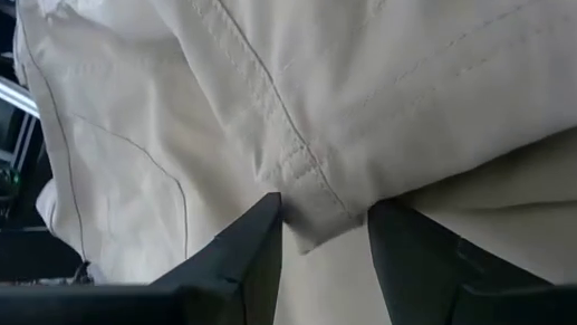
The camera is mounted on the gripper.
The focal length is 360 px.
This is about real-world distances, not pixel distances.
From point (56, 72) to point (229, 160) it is 18 centimetres.
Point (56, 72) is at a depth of 27 centimetres.
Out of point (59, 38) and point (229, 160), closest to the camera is point (229, 160).
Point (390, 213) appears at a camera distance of 9 centimetres.
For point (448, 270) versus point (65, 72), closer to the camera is point (448, 270).
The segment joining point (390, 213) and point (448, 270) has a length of 3 centimetres.
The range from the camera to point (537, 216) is 11 centimetres.
